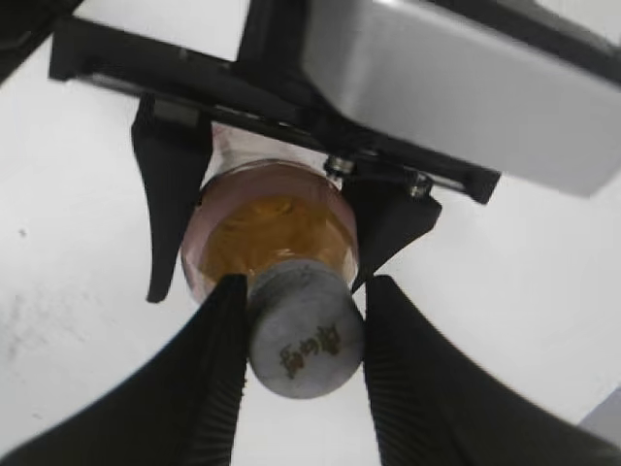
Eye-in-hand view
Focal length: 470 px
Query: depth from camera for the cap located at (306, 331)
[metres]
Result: 0.108
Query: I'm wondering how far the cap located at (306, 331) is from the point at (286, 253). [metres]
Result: 0.035
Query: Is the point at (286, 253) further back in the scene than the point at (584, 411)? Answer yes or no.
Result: no
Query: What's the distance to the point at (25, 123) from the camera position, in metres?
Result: 0.276
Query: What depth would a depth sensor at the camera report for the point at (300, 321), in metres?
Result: 0.108
